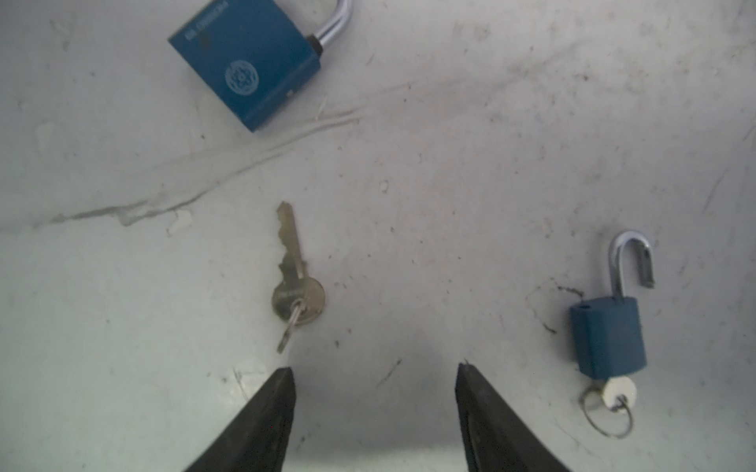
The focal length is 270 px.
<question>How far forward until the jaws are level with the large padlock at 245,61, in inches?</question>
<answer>1.6 inches</answer>
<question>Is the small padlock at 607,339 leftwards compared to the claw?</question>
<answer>no</answer>
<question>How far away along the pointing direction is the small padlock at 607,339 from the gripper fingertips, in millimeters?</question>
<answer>9 millimeters</answer>
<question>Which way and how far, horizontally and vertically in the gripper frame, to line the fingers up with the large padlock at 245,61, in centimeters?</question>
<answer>left 4.1 centimeters / up 9.4 centimeters</answer>
